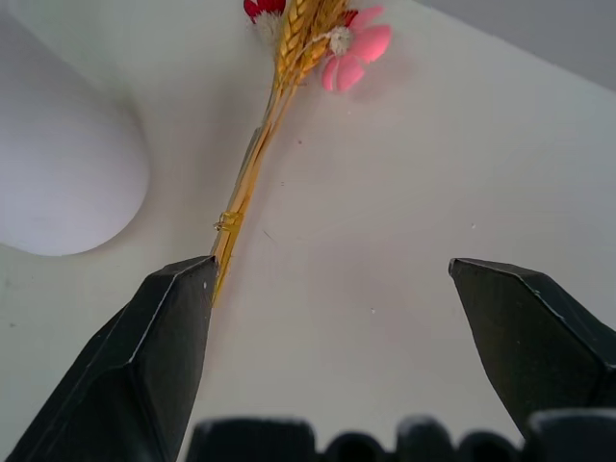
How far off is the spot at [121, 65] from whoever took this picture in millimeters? 217 millimeters
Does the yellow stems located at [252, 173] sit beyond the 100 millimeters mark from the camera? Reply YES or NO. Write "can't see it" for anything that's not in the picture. YES
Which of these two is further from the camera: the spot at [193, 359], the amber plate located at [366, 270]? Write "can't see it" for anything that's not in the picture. can't see it
